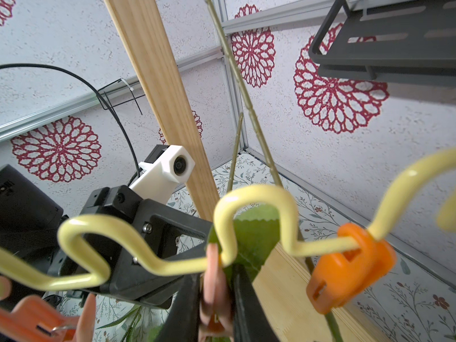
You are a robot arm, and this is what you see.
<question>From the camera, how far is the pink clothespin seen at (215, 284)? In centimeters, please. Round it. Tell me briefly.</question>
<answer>Depth: 8 centimetres.</answer>
